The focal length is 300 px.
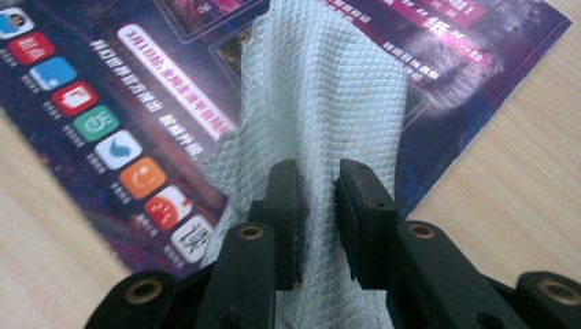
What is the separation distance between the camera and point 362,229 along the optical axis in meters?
0.068

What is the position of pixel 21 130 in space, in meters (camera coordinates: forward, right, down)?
(0.110, -0.100, -0.012)

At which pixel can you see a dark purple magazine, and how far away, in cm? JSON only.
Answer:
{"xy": [103, 82], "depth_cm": 12.1}

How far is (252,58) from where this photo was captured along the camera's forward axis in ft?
0.331

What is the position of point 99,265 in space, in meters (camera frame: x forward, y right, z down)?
(0.105, -0.068, 0.036)

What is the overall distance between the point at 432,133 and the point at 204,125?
10.1 cm

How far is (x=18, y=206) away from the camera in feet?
0.357

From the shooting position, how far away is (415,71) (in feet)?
0.485

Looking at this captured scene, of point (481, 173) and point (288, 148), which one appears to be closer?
point (288, 148)

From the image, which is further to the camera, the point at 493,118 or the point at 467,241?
the point at 493,118

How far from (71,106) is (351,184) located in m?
0.111

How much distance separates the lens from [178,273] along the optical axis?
10.0 centimetres

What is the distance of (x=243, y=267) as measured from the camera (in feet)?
0.174

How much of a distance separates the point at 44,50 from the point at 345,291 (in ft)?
0.490

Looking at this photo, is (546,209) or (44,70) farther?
(546,209)

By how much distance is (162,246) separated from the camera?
102mm

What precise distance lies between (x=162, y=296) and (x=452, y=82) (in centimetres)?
15.7

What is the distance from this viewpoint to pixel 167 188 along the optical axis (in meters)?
0.110
